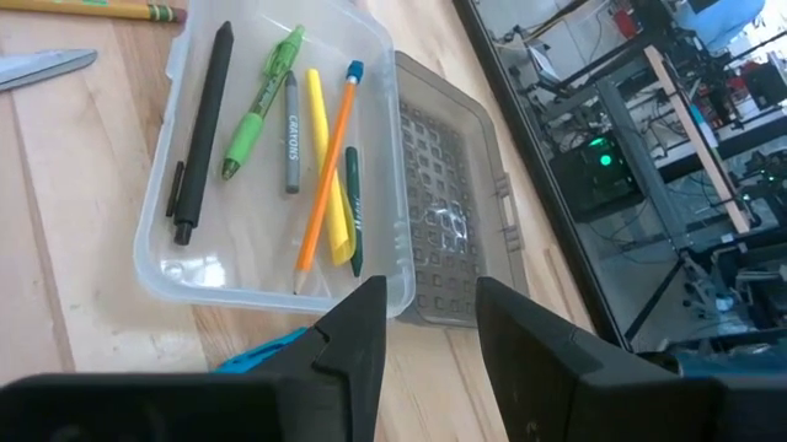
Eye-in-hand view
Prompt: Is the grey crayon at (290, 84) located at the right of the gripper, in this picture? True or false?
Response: False.

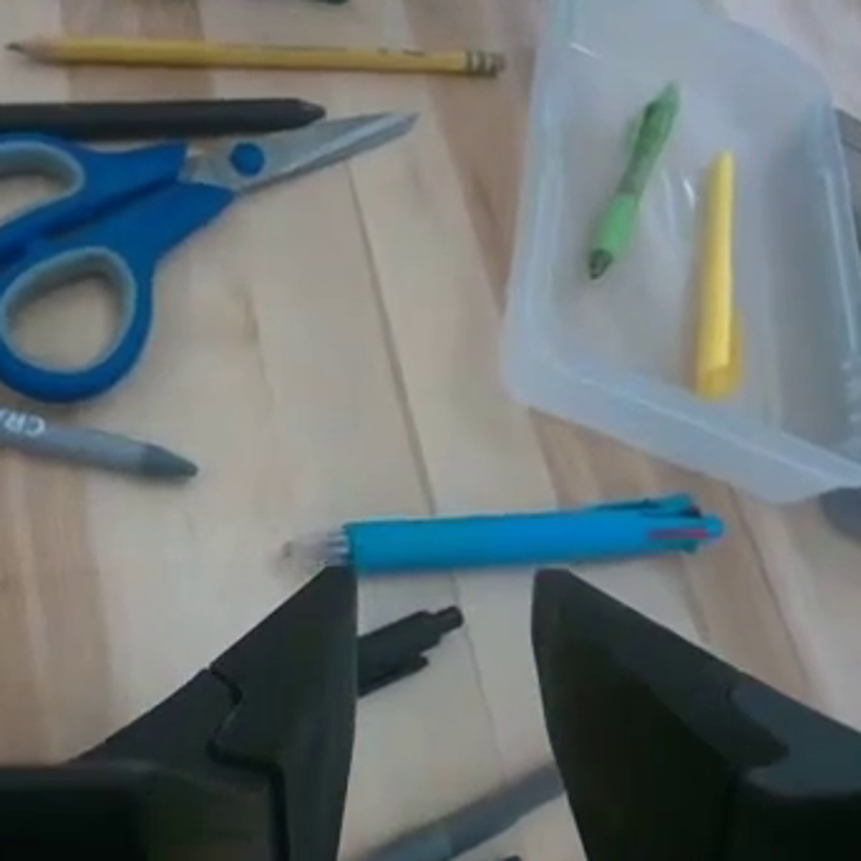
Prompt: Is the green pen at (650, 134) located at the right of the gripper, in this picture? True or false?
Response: True.

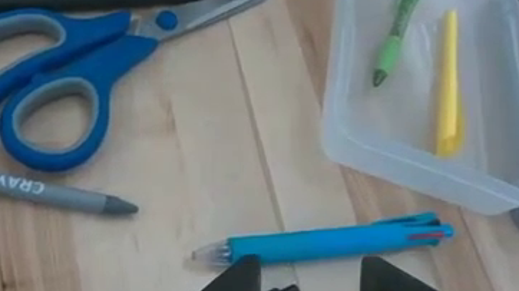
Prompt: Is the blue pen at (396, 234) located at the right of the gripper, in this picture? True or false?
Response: True.

